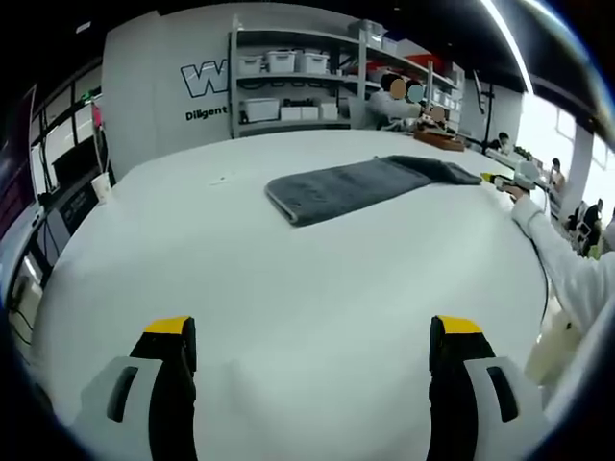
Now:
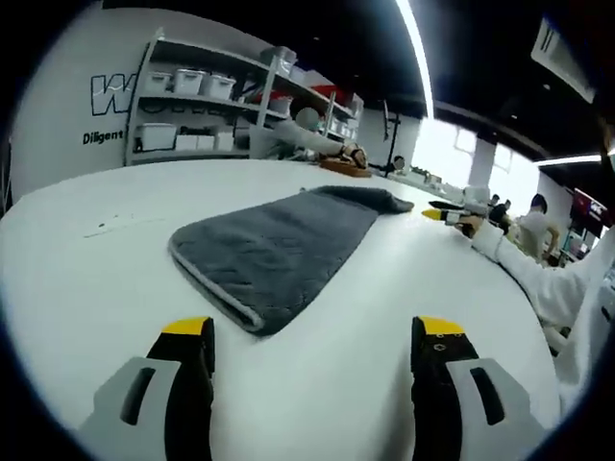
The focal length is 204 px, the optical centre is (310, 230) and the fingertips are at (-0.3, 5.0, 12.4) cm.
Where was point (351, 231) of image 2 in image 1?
[393, 190]
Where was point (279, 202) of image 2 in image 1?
[351, 165]
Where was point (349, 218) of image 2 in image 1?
[399, 181]
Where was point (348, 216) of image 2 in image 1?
[400, 180]
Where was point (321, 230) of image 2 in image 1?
[369, 186]
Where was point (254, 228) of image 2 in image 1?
[320, 180]
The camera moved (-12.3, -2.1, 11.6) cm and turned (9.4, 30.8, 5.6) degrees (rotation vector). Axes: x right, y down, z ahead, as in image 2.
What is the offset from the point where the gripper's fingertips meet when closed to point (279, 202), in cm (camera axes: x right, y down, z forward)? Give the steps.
Match in image 1: (351, 165)
Lens distortion: small
Corrected for the turn = (351, 165) rotated by (-9.4, -30.8, -5.6) degrees = (233, 201)
Disparity in x = 233 - 279 = -46 px
Pixels from centre = 233 - 310 = -77 px
Depth = (focal length * move right - pixels from centre * move ahead) / disparity = (204 * (-12.3) - (-77) * 11.6) / (-46) = (-2509.2 - (-893.2)) / (-46) = -1616 / (-46) = 35.1 cm
Right of the camera ~ -5.5 cm
Down from the camera ~ -4.9 cm
Offset = (right, down, depth) - fingertips = (-5.5, -4.9, 35.1) - (-0.3, 5.0, 12.4) = (-5.2, -9.9, 22.7) cm
Would the fingertips close on that exact spot? no
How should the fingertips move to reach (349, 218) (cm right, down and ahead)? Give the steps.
Match in image 1: (399, 181)
Lens distortion: too large to triangulate
Estimated depth ~ 34.8 cm
Right of the camera = (x - centre x) * depth / focal length = (349 - 310) * 34.8 / 204 = 6.7 cm
Down from the camera = (y - centre y) * depth / focal length = (218 - 230) * 34.8 / 204 = -2.0 cm
Offset = (right, down, depth) - fingertips = (6.7, -2.0, 34.8) - (-0.3, 5.0, 12.4) = (7.0, -7.0, 22.4) cm
Would the fingertips close on that exact spot? no
